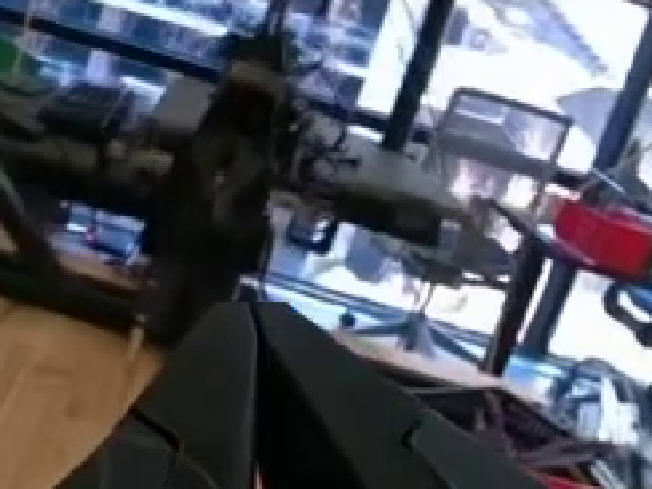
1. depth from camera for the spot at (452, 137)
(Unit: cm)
About 360.5 centimeters.
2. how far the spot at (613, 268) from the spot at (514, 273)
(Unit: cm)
About 49.2 centimeters.
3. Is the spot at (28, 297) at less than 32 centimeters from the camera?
No.
